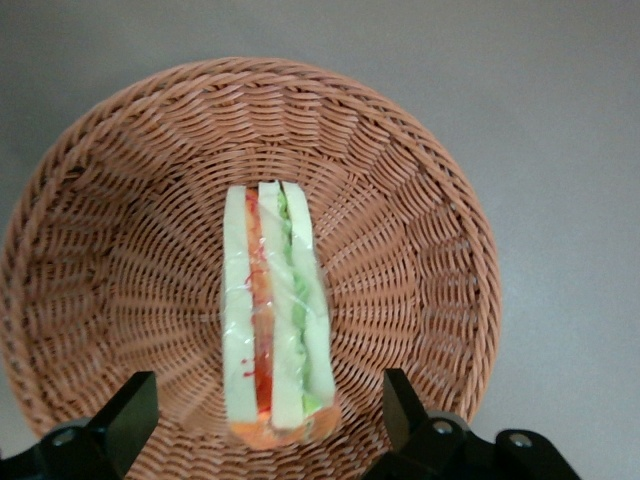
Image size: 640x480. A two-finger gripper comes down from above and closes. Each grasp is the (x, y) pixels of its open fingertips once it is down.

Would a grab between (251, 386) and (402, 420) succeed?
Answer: No

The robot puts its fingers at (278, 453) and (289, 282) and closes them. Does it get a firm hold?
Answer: No

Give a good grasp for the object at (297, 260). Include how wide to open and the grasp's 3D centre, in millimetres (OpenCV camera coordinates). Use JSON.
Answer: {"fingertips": [[200, 323], [357, 352]], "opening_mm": 75, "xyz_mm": [-20, 44, 183]}

